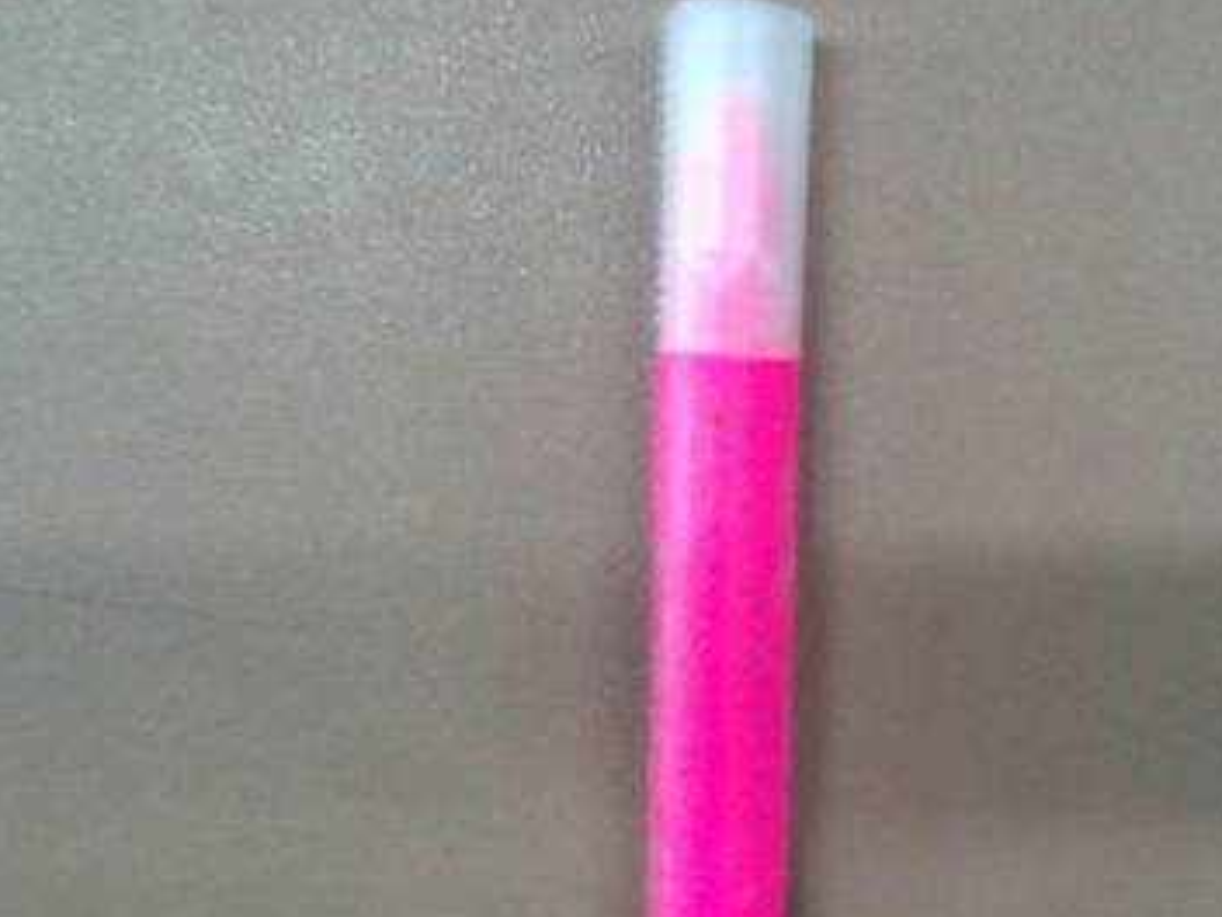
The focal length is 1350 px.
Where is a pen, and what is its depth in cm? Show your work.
Position in the image: (727, 647)
Opposite edges: (652, 612), (798, 617)
Apparent span = sqrt((798 - 652)^2 + (617 - 612)^2) = 146 px
Actual span ≈ 1.5 cm
Distance from the camera = focal length * actual span / apparent span = 1350 * 1.5 / 146 = 13.9 cm
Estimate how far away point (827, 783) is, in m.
0.153
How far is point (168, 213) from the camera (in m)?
0.152
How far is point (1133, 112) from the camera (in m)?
0.143
